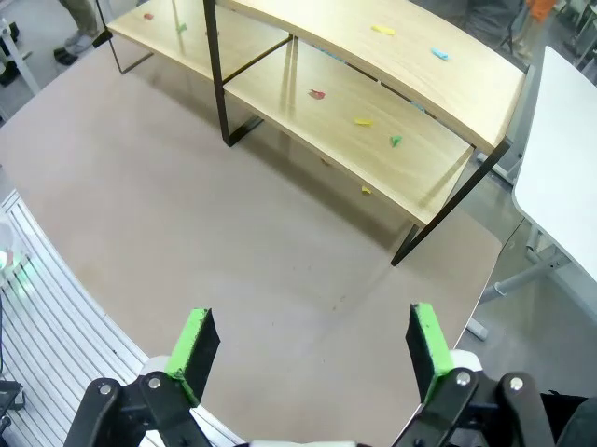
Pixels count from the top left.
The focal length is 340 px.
From the lens, the shelves located at (373, 103) is about 0.532 m away.
In camera coordinates, pixel (87, 42) has a depth of 1.912 m.
Pixel (130, 320) sits 0.506 m from the camera.
From the lens, pixel (256, 169) is about 0.646 m away.
The estimated distance from pixel (347, 157) to the shelves located at (373, 103) is 0.131 m.
Relative to the camera, pixel (155, 127) is deeper than pixel (347, 157) by 0.190 m.
The real-world distance between pixel (155, 127) and pixel (539, 235) is approximately 1.786 m.
In this photo, of pixel (539, 235) and pixel (206, 109), the more distant one is pixel (539, 235).
